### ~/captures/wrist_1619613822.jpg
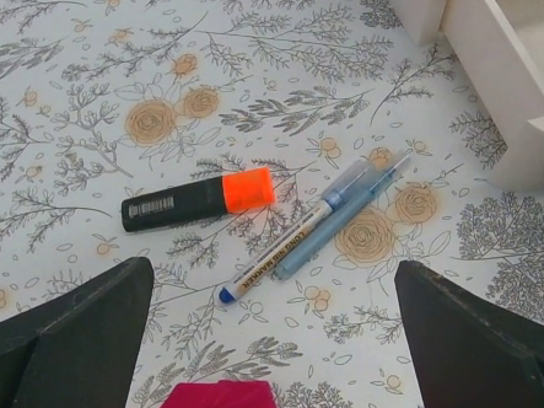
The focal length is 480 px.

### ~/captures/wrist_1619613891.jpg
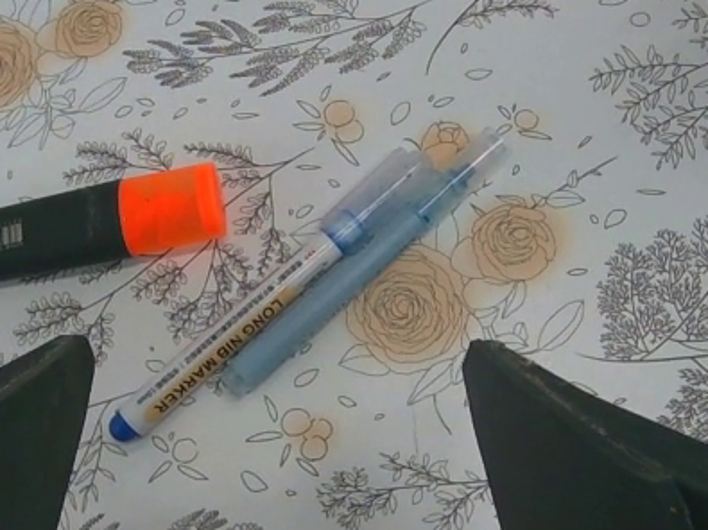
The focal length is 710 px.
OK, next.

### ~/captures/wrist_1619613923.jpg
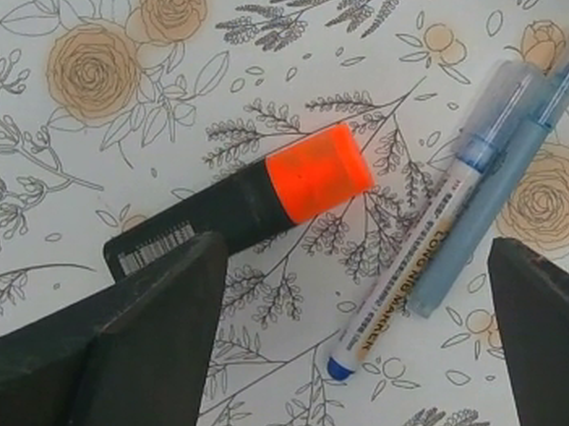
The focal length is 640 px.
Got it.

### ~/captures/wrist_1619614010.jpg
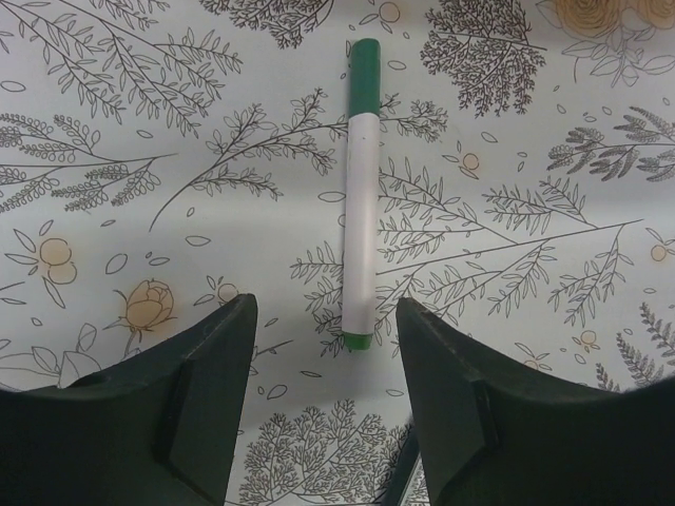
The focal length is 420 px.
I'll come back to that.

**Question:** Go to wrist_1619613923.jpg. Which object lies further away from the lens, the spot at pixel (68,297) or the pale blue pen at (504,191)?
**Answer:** the spot at pixel (68,297)

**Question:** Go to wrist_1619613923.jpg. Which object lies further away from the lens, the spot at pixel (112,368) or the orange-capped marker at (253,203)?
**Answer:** the orange-capped marker at (253,203)

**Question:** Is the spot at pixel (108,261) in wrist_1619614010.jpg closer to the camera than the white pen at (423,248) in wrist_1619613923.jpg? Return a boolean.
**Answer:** true

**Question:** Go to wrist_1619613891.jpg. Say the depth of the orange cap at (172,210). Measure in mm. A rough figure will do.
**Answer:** 225 millimetres

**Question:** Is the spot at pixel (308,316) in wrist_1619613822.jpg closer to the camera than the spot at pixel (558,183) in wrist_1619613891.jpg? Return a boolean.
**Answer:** false

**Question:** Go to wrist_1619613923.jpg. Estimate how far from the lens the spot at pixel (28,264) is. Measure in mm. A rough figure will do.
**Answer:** 272 millimetres

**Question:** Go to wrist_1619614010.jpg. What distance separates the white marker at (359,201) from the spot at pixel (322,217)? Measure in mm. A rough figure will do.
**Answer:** 16 millimetres

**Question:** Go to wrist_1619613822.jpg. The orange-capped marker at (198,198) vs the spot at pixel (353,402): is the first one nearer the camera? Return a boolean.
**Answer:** false

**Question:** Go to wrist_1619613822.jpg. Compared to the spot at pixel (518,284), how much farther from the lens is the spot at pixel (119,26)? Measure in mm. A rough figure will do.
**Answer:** 114 millimetres

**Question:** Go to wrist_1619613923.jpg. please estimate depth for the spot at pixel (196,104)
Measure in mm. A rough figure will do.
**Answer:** 251 millimetres

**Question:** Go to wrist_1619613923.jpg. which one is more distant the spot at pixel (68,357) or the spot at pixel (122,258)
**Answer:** the spot at pixel (122,258)

